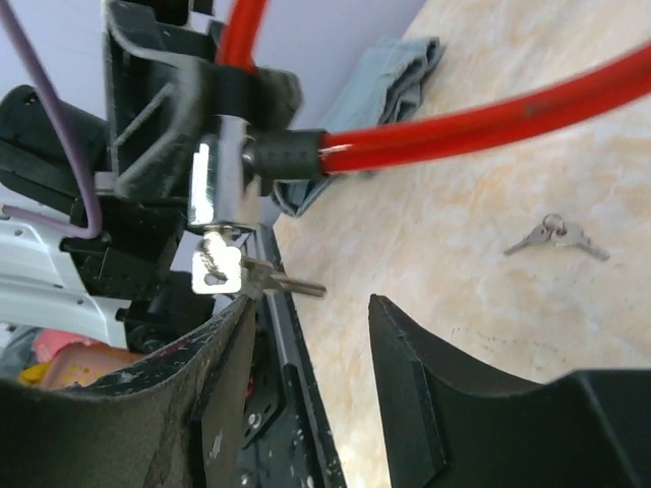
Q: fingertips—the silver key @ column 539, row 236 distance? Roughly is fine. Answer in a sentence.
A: Distance is 16cm.
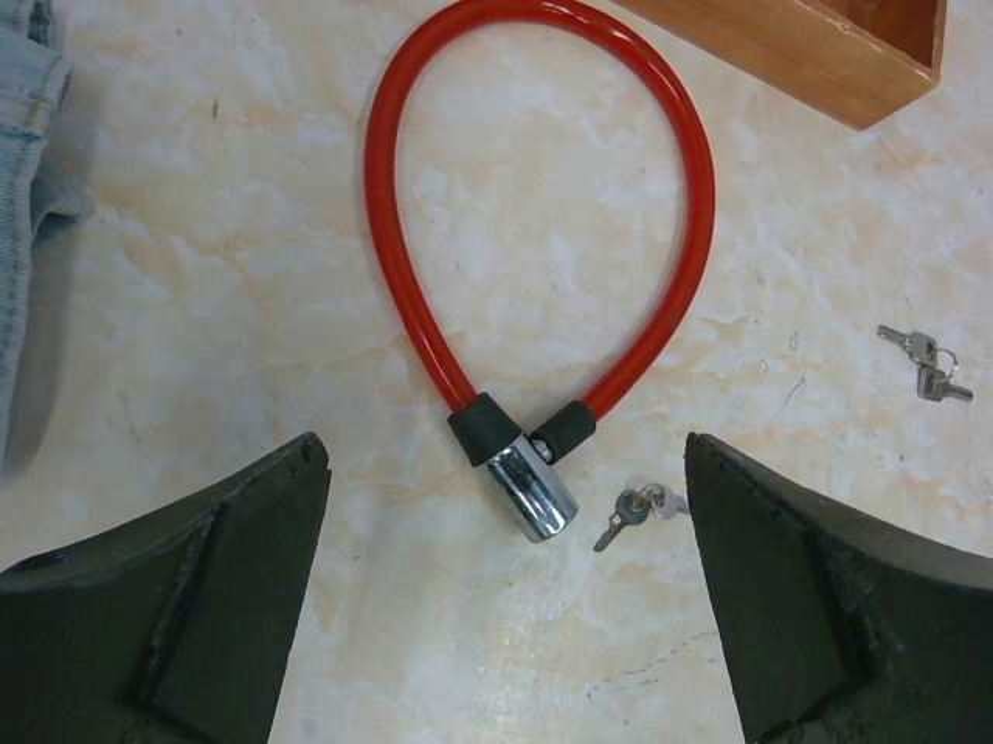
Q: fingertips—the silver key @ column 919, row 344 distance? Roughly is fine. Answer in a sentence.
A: Distance is 30cm.
